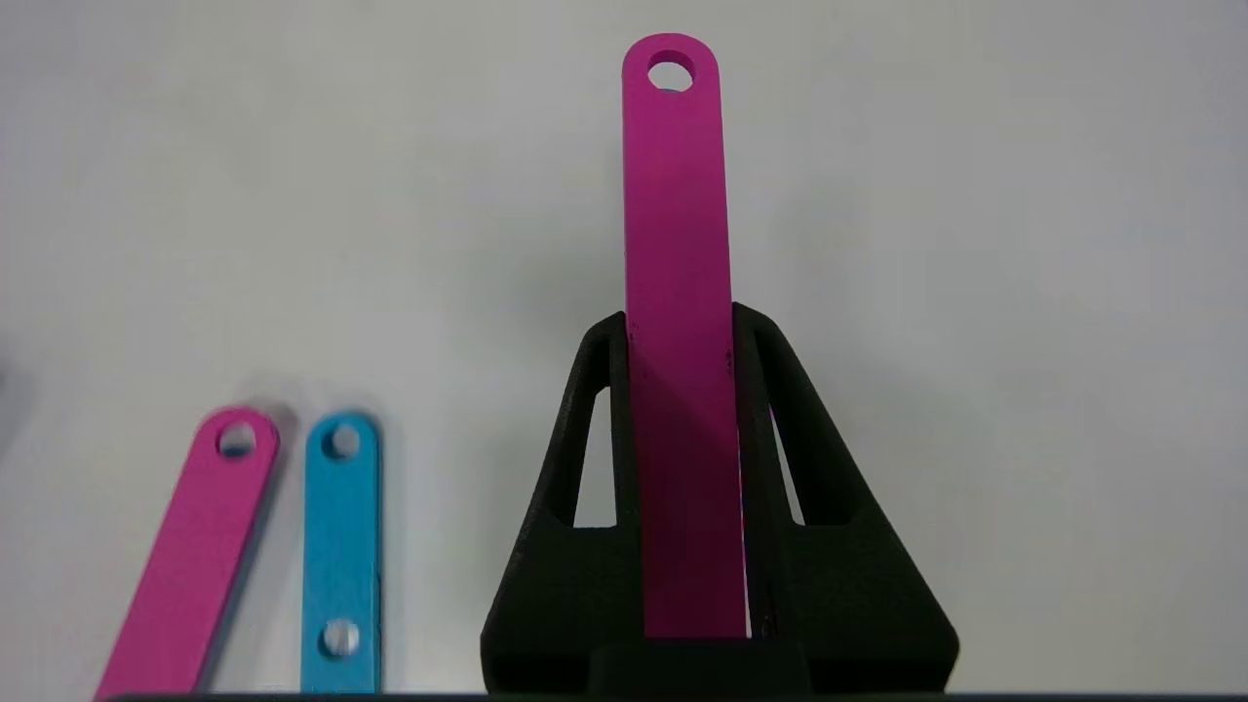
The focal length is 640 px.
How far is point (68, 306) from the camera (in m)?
0.176
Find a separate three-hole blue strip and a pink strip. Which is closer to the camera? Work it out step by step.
Separate three-hole blue strip: pixel (344, 476), depth: about 17.3 cm
Pink strip: pixel (682, 386), depth: about 12.1 cm
Comparison: 12.1 < 17.3
Closer: pink strip
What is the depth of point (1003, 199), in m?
0.253
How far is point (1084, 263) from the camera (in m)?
0.253
